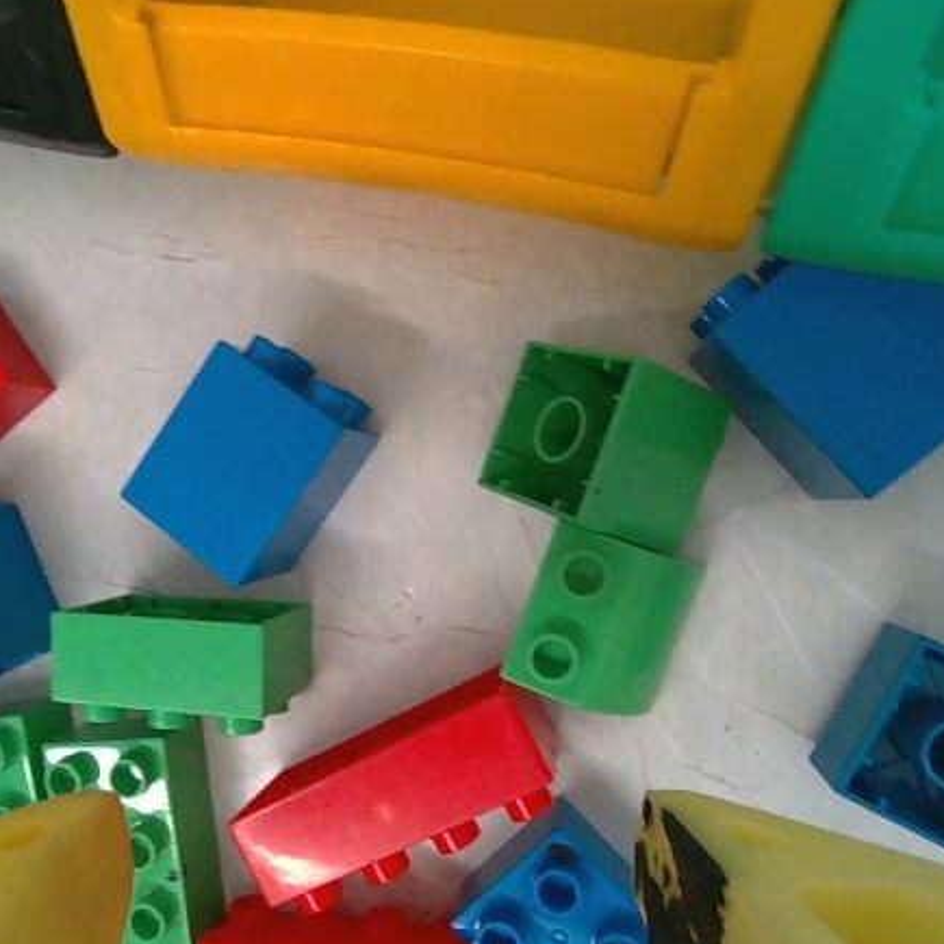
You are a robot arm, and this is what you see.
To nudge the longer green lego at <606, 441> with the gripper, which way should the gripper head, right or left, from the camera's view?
right
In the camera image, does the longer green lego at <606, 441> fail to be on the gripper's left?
yes
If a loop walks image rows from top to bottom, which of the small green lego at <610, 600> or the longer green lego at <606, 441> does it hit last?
the small green lego
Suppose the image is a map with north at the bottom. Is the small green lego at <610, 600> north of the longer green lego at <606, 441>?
yes
